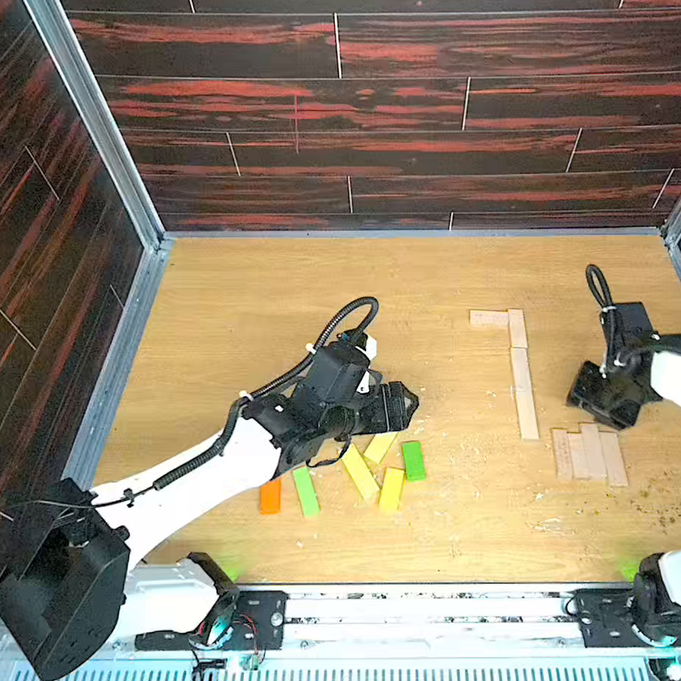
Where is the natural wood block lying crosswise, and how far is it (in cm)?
(491, 318), 106.7 cm
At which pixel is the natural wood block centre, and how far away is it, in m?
(523, 381), 0.981 m
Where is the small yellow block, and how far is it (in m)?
(390, 494), 0.851 m
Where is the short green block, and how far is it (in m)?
(413, 450), 0.900 m
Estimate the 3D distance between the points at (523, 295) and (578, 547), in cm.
47.7
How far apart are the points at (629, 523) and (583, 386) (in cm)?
22.1
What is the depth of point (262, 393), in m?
0.650
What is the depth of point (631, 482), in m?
0.861
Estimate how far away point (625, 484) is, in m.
0.855
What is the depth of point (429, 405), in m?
0.951
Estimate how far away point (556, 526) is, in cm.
83.1
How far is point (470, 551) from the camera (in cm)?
80.7
